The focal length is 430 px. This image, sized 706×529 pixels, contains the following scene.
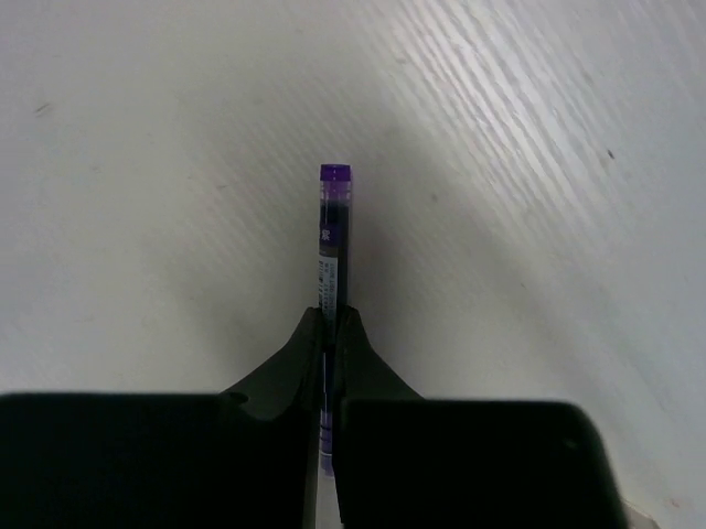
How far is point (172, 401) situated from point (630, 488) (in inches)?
7.08

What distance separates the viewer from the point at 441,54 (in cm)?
12.6

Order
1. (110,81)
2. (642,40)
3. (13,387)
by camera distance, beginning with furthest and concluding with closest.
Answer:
(13,387)
(110,81)
(642,40)

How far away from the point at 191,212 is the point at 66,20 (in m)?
0.07

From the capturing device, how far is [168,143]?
0.476 feet

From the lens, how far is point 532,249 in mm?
137

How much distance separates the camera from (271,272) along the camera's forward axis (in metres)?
0.15

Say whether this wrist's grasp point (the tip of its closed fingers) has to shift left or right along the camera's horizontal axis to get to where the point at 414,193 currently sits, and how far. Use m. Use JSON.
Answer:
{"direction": "right", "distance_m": 0.026}

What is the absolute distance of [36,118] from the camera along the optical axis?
0.15 metres

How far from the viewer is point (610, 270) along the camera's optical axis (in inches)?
5.34

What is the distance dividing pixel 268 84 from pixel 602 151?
10.4 centimetres

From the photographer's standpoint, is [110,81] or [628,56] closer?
[628,56]

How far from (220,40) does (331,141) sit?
4.7cm

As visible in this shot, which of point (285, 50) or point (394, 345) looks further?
point (394, 345)

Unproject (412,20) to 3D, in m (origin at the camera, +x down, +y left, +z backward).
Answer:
(-0.073, -0.017, -0.125)

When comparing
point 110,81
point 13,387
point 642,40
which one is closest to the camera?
point 642,40

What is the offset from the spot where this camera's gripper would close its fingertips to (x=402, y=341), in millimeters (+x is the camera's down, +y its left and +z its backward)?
(8, -23, -2)

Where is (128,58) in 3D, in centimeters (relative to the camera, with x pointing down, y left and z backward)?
(-6.9, 7.3, -14.0)

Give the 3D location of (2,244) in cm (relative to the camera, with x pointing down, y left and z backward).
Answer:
(-1.0, 13.5, -16.5)

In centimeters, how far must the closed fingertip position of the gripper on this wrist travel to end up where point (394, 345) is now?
2.3

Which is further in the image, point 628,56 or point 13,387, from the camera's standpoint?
point 13,387

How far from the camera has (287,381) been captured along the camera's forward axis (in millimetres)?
84

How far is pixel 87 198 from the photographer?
15.5 centimetres

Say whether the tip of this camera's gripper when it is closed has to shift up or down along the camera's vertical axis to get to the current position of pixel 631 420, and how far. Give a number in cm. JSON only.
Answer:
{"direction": "down", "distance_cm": 3.5}

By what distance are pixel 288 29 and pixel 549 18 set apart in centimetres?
7.6

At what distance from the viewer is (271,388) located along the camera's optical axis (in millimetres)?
80

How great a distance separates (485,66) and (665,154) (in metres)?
0.06
